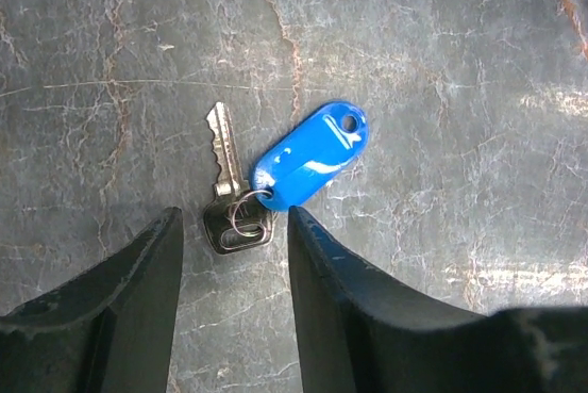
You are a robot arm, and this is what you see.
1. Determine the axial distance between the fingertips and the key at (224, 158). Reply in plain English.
Counting only the direction the gripper points, the key at (224, 158) is ahead of the jaw tips by 21 mm.
